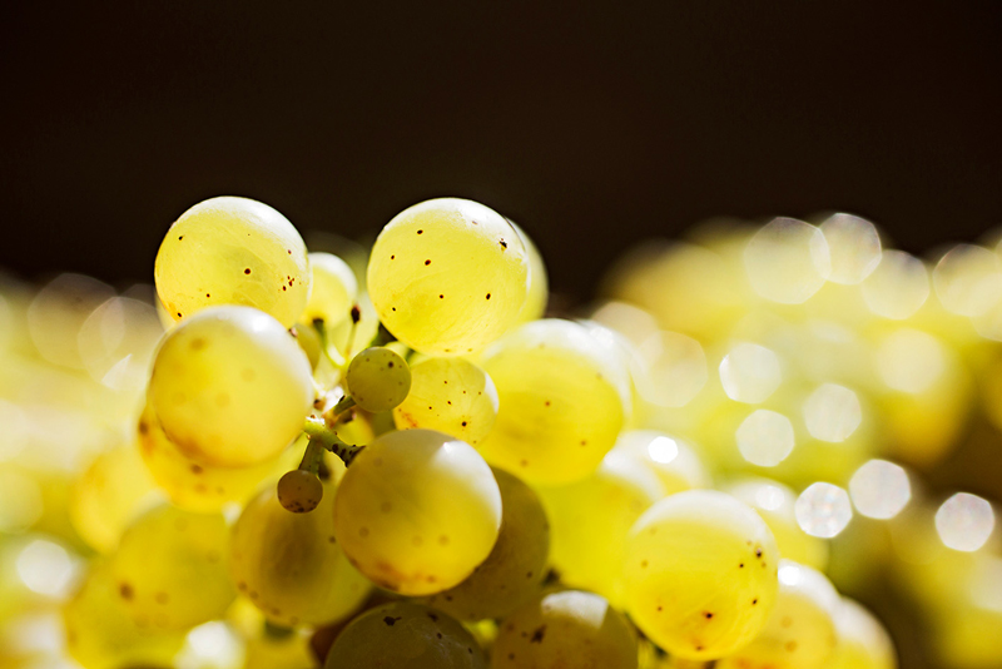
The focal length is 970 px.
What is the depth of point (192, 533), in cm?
10.4
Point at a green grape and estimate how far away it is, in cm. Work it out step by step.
Location: (700, 574)
Endpoints: (699, 490), (702, 658)
Apparent size = √((702 - 699)² + (658 - 490)²) = 168 px
Real size ≈ 1.6 cm
Distance from the camera = focal length · real size / apparent size = 970 · 1.6 / 168 = 9.2 cm
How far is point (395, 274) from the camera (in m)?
0.09
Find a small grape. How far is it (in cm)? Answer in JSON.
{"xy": [378, 378], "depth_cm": 8.0}
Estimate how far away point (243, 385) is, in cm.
7.2
